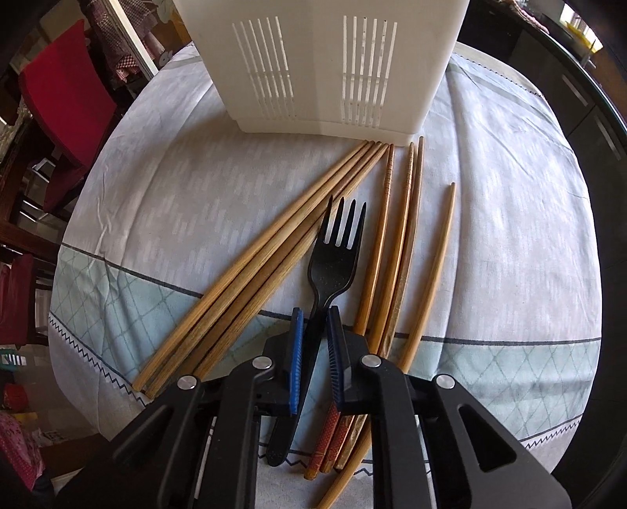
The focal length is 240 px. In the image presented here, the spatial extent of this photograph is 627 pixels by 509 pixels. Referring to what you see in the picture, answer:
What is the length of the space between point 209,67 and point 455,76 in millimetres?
252

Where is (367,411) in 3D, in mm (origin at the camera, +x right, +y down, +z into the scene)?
(18, 50, 66)

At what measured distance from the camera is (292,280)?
13.6 cm

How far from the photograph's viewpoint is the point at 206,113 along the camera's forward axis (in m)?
0.179

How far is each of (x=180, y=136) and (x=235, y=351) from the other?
18.5 centimetres

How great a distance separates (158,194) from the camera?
0.524ft

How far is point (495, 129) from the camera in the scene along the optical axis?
0.154 meters

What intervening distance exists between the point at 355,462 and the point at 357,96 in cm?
21.2

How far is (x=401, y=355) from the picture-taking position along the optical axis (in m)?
0.120

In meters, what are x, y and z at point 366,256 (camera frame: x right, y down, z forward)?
(0.031, -0.001, 0.136)

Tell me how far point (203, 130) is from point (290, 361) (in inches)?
7.63

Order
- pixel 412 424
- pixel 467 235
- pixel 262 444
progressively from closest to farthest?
pixel 412 424 → pixel 262 444 → pixel 467 235

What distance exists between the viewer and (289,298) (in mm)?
133

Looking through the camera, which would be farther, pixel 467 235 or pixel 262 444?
pixel 467 235

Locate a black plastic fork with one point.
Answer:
[333,250]

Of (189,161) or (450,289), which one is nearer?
(450,289)

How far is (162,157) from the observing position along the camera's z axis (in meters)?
0.170

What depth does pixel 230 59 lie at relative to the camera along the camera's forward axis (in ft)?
0.310
